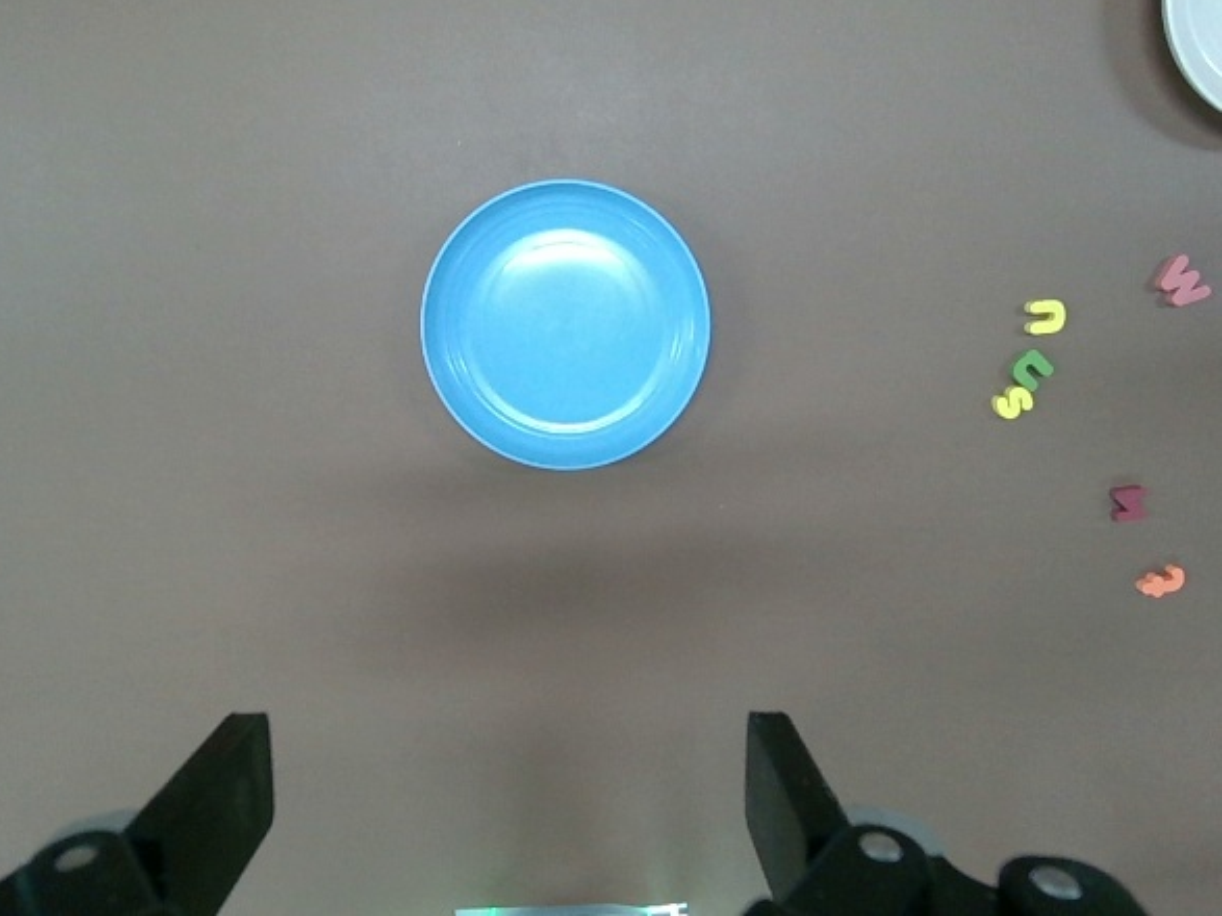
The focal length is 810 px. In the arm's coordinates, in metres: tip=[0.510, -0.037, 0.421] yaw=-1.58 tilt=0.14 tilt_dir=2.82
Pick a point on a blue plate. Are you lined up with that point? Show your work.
Blue plate: pixel (565, 323)
Spot straight below the gripper: (573, 381)
Offset right in the image ≈ -0.005 m
Offset up in the image ≈ 0.041 m
Image right, in the arm's axes = (cos(yaw), sin(yaw)) = (cos(-1.58), sin(-1.58)) = (-0.009, -1.000)
Image up, in the arm's axes = (-sin(yaw), cos(yaw)) = (1.000, -0.009)
Move = offset right · image right + offset up · image up = -0.005 · (-0.009, -1.000) + 0.041 · (1.000, -0.009) = (0.041, 0.005) m
Target = tip + move = (0.510, -0.037) + (0.041, 0.005) = (0.551, -0.032) m
Length of the move = √(0.041² + 0.005²) = 0.041 m
Lined up (within 0.02 m)? 0.041 ≥ 0.02, so no
